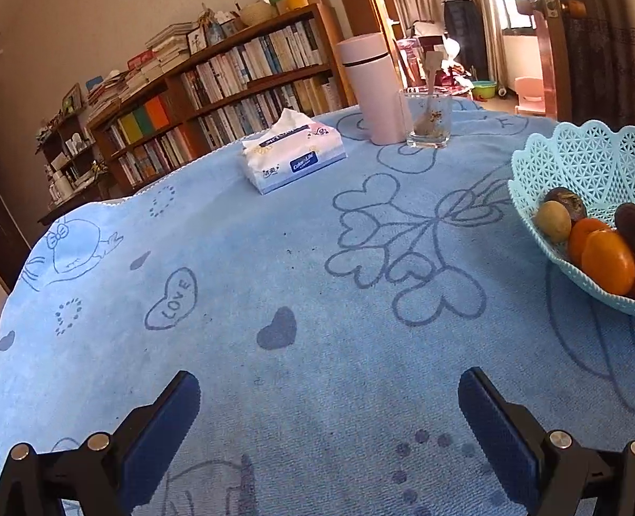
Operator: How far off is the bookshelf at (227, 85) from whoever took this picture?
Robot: Around 132.2cm
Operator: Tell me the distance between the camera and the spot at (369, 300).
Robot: Around 21.5cm
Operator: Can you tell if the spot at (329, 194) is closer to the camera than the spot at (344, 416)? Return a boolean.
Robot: False
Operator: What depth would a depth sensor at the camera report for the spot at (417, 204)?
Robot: Around 28.8cm
